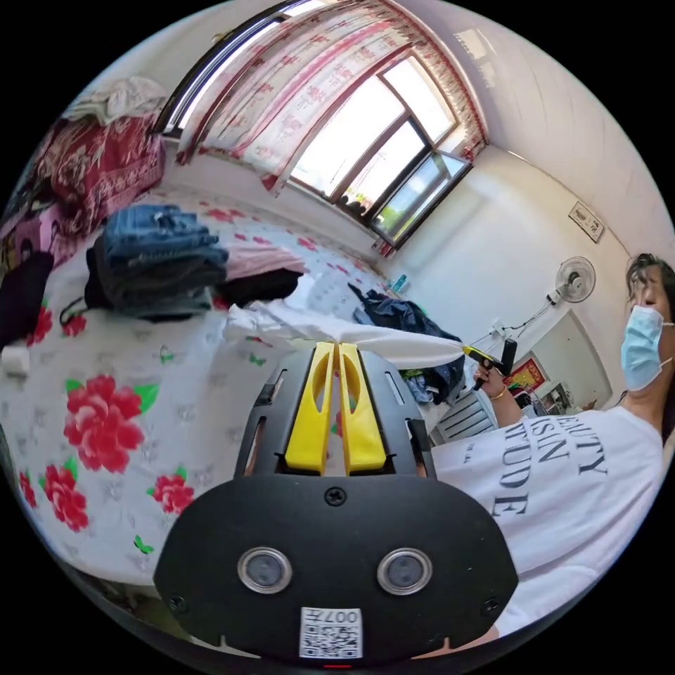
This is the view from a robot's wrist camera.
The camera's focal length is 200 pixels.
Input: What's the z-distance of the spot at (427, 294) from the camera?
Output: about 2.30 m
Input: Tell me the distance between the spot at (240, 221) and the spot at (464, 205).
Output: about 2.51 m
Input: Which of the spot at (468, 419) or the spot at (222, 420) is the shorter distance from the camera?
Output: the spot at (222, 420)
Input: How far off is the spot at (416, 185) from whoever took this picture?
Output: about 2.03 m
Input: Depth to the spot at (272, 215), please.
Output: about 1.59 m
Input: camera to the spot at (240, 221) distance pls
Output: about 1.17 m
